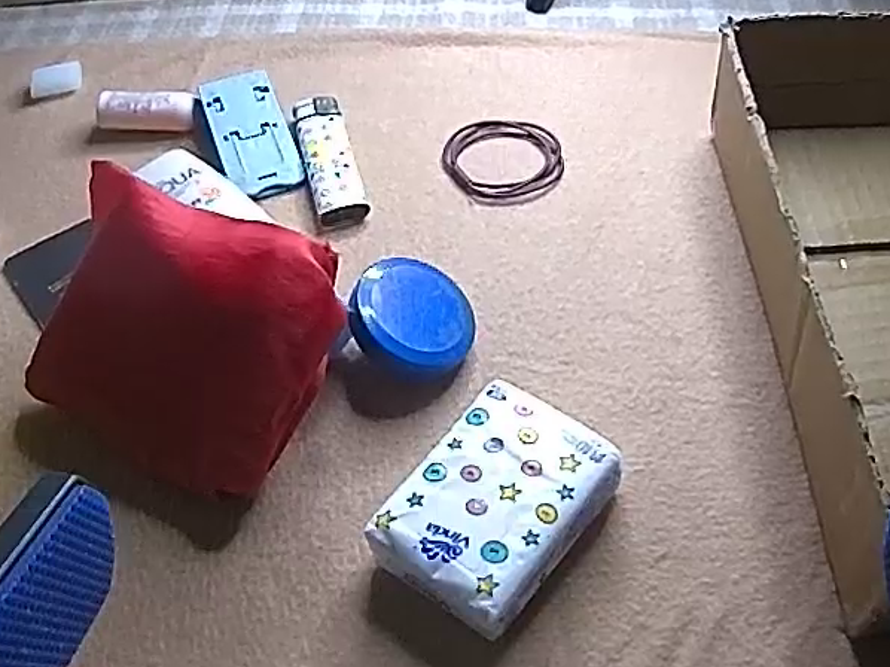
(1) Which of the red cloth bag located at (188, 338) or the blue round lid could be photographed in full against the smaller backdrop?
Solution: the blue round lid
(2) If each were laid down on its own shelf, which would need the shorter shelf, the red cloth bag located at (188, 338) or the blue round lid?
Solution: the blue round lid
